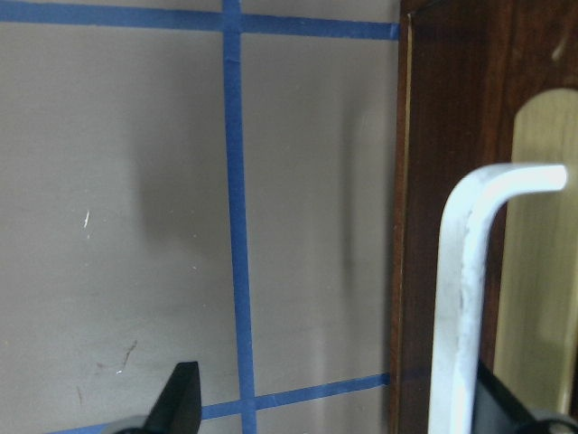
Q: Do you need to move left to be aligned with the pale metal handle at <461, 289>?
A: no
